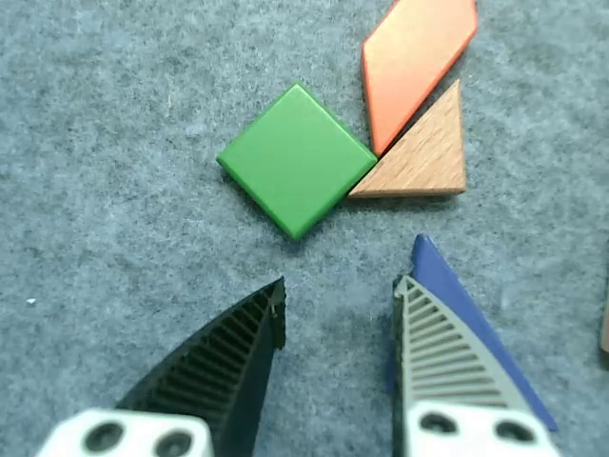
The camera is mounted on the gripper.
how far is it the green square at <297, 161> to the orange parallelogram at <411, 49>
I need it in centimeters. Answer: About 4.8 cm.
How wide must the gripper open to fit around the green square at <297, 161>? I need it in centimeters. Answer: 3.4 cm
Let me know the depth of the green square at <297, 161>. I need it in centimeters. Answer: Roughly 12.8 cm from the viewpoint.
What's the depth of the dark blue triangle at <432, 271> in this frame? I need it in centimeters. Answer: Somewhere near 12.4 cm.
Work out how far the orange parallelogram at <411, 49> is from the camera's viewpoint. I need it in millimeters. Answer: Its depth is about 130 mm.
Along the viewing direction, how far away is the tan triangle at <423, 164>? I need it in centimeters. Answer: Looks like 12.7 cm.
